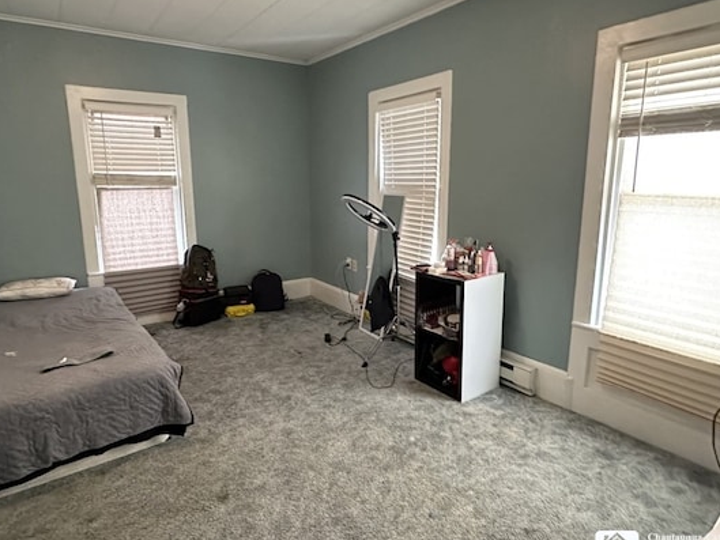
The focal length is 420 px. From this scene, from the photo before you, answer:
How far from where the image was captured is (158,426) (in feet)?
6.79

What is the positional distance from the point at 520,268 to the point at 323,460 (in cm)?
160

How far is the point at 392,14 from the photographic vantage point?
2998 millimetres

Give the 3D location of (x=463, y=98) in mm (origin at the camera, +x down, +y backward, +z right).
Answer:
(-1149, -2818, 684)

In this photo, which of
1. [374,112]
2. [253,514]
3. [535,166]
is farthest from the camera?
[374,112]

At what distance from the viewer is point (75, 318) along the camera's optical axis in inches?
105

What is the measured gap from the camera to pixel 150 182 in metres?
3.62

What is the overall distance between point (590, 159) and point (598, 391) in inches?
48.8

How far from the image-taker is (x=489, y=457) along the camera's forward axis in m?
2.12

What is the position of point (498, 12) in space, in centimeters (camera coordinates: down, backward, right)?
(-155, -252, 83)

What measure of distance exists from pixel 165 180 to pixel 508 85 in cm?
291

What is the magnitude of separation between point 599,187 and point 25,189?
3926mm

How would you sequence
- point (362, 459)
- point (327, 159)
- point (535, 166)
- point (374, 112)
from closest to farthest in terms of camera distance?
1. point (362, 459)
2. point (535, 166)
3. point (374, 112)
4. point (327, 159)

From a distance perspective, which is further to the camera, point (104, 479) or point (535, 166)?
point (535, 166)

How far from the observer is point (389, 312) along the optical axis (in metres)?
3.38

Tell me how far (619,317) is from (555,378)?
526mm

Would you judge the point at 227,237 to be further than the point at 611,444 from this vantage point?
Yes

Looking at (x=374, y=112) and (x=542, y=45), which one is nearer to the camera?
(x=542, y=45)

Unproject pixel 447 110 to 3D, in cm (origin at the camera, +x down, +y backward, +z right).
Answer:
(-111, -293, 60)

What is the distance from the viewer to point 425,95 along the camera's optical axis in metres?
3.08

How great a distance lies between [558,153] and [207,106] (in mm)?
3014

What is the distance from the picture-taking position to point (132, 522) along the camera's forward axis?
1.65m

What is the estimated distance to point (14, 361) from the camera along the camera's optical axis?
204 cm
